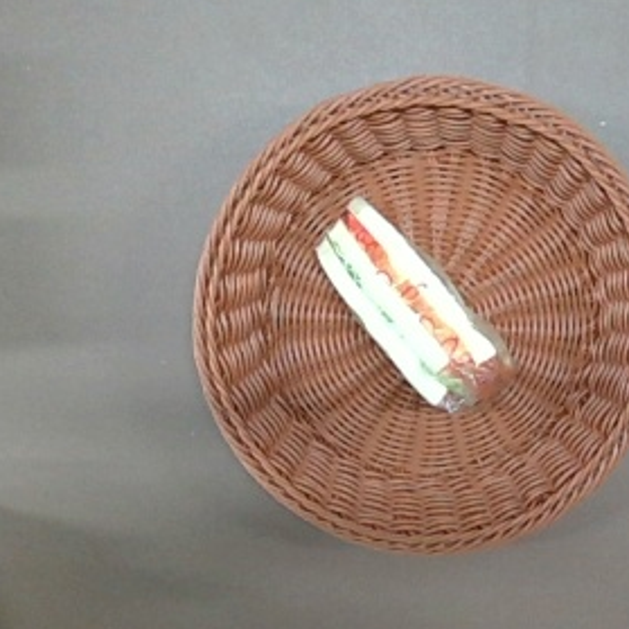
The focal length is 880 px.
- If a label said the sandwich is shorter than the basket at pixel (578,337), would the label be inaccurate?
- No
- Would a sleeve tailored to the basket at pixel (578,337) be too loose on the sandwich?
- Yes
